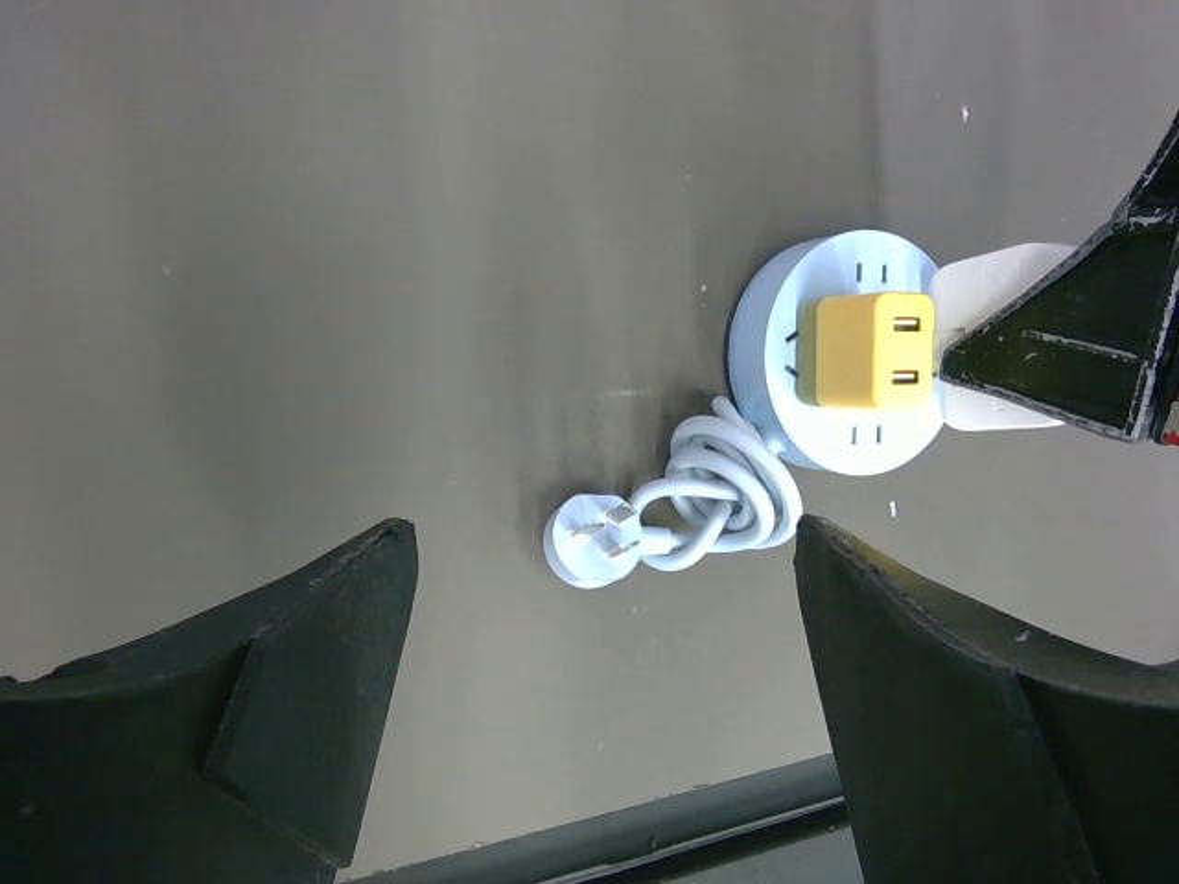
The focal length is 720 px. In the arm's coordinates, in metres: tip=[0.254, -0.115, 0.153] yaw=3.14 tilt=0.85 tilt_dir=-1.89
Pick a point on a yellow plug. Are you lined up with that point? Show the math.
Yellow plug: pixel (870, 348)
Where the gripper would land, going straight down: (490, 467)
Gap right in the image ≈ 0.117 m
Gap up in the image ≈ 0.042 m
Image right, in the arm's axes = (cos(yaw), sin(yaw)) = (cos(3.14), sin(3.14)) = (-1.000, 0.002)
Image up, in the arm's axes = (-sin(yaw), cos(yaw)) = (-0.002, -1.000)
Move = gap right × image right + gap up × image up = 0.117 × (-1.000, 0.002) + 0.042 × (-0.002, -1.000) = (-0.117, -0.042) m
New position = tip + move = (0.254, -0.115) + (-0.117, -0.042) = (0.137, -0.157) m
Distance to move = √((-0.117)² + (-0.042)²) = 0.124 m
Lined up (within 0.02 m)? 0.124 ≥ 0.02, so no
